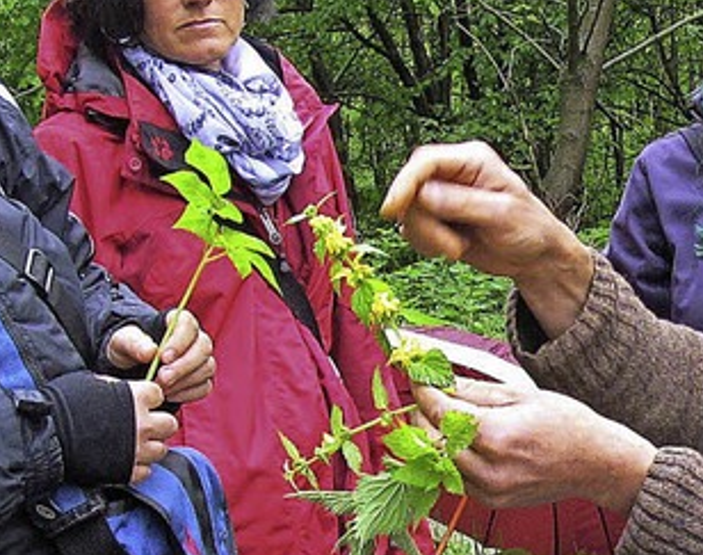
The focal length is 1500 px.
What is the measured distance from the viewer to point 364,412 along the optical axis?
9.31 ft

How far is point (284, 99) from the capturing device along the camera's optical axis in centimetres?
293

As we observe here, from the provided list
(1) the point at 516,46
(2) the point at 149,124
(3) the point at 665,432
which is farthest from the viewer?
(1) the point at 516,46

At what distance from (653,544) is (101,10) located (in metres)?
1.76

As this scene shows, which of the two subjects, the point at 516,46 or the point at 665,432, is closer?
the point at 665,432

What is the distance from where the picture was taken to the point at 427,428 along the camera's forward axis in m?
1.70

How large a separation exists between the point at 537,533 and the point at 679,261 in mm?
1871

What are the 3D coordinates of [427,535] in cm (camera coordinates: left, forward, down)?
(-15, 288, 49)

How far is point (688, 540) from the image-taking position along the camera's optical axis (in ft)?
5.14

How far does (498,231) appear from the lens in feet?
6.13

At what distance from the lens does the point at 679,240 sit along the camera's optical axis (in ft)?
7.90

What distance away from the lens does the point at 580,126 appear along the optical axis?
6550 millimetres

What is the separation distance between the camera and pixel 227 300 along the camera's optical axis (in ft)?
8.80

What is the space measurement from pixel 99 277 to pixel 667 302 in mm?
919

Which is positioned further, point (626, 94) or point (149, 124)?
point (626, 94)

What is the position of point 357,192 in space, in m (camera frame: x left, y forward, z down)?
(-0.04, 11.32, -0.63)

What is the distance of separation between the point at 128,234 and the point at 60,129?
0.23 metres

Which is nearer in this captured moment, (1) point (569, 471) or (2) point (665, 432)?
(1) point (569, 471)

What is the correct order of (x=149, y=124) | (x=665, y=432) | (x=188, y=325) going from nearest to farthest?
1. (x=665, y=432)
2. (x=188, y=325)
3. (x=149, y=124)

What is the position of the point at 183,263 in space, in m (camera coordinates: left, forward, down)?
(0.30, 2.69, -0.02)

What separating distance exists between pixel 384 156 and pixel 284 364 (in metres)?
8.95

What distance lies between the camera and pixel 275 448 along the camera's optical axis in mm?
2638

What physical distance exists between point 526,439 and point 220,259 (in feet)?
3.84
